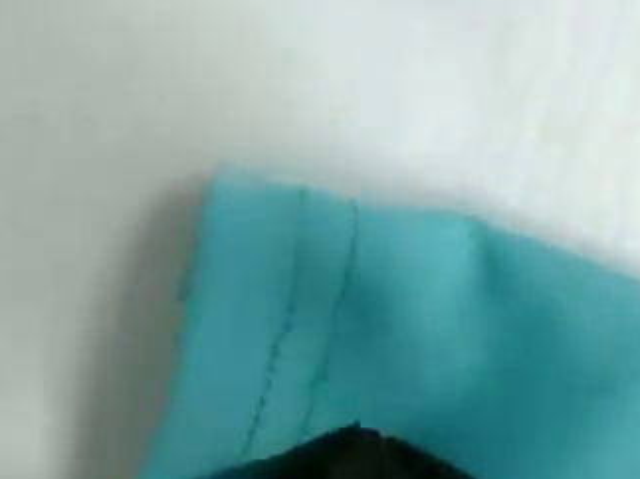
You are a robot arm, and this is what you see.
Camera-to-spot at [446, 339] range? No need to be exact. Roughly 5 inches
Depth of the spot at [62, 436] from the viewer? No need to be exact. Roughly 5 inches
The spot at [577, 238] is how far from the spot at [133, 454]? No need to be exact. Roughly 3 inches
